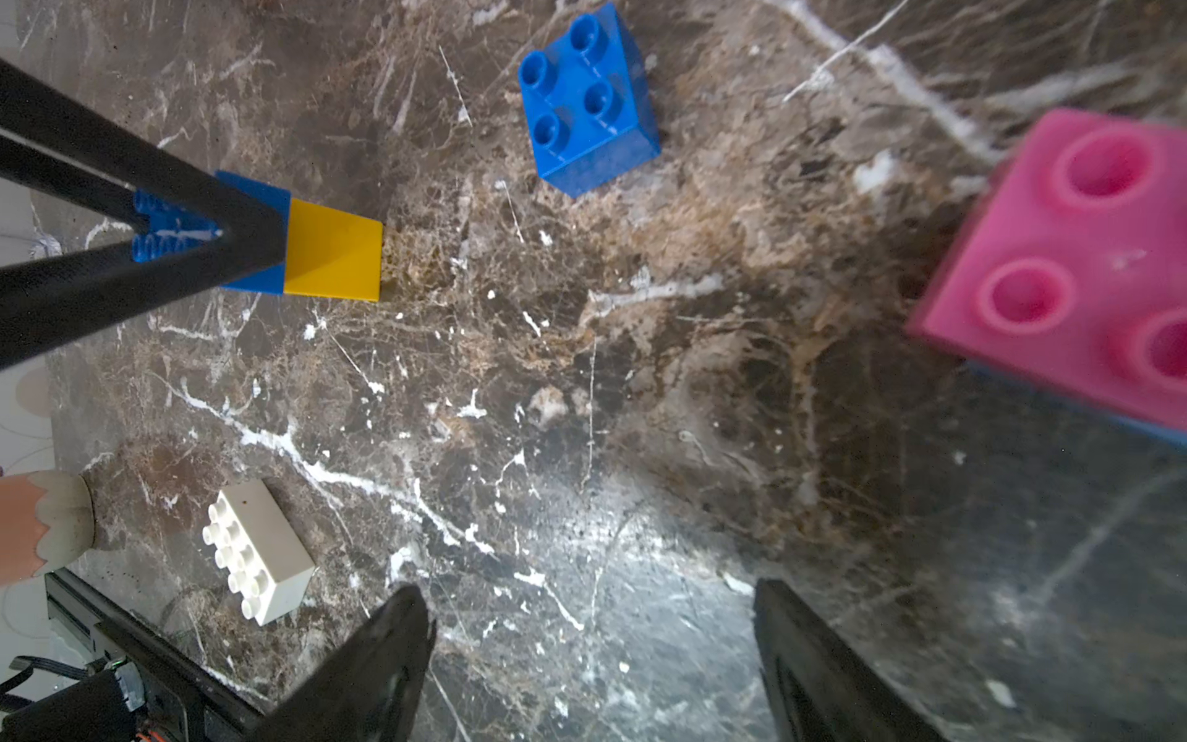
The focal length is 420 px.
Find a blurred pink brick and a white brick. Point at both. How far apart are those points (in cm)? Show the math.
Blurred pink brick: at (1079, 268), depth: about 5.5 cm
White brick: at (258, 552), depth: about 21.1 cm
Difference in the image plane: about 25.5 cm
Depth difference = 21.1 - 5.5 = 15.6 cm
Total distance = sqrt(difference in the image plane^2 + depth difference^2) = sqrt(25.5^2 + 15.6^2) = 29.9 cm
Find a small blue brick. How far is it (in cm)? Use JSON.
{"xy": [588, 97], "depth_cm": 10.6}
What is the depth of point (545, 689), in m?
0.152
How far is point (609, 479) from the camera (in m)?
0.135
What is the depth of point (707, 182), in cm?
11.6
